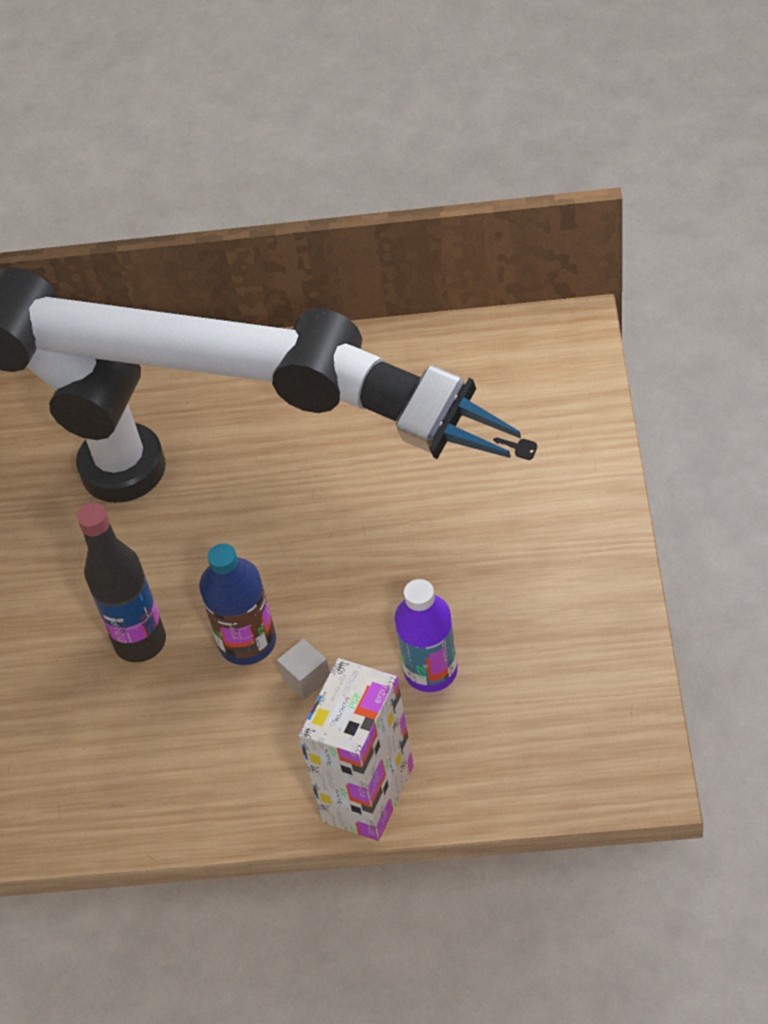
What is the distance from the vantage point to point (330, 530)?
2.032 meters

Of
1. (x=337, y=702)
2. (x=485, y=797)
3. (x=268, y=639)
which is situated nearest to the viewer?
(x=337, y=702)

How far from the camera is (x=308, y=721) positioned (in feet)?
5.486

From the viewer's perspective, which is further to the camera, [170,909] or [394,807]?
[170,909]

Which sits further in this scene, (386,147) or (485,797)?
(386,147)

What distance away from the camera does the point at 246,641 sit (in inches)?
74.61

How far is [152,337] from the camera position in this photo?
1915mm

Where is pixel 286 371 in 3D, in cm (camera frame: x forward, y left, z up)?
(190.6, 10.6, 15.2)

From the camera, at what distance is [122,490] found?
6.785 feet

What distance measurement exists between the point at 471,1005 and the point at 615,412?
83.1 cm

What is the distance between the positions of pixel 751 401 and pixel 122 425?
4.234 ft

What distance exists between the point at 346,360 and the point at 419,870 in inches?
34.75

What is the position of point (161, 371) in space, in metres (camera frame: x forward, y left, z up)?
(2.214, 0.280, 0.177)

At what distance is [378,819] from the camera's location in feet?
5.774

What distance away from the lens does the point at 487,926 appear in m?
2.412

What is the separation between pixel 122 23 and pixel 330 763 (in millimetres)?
2481

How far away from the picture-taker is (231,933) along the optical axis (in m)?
2.445
